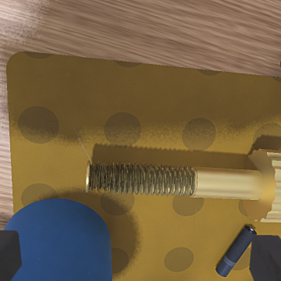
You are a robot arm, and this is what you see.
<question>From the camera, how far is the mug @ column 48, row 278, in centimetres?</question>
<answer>Around 15.4 centimetres.</answer>
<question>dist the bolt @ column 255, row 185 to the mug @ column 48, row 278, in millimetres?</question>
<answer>Around 129 millimetres.</answer>
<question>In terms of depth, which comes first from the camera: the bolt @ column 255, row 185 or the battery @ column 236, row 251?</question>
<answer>The bolt.</answer>
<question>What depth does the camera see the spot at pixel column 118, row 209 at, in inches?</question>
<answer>Around 9.2 inches.</answer>
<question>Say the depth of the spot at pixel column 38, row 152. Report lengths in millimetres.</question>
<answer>Around 214 millimetres.</answer>
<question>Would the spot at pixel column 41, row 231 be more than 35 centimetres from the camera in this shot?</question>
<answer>No.</answer>
